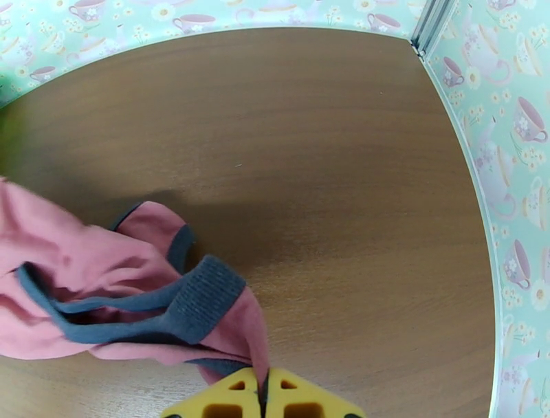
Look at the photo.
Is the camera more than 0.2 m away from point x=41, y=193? yes
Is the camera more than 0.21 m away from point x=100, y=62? yes
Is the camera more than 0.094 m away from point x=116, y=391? yes
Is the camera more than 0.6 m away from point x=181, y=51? no
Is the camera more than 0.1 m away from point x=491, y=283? yes
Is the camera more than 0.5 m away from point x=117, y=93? no
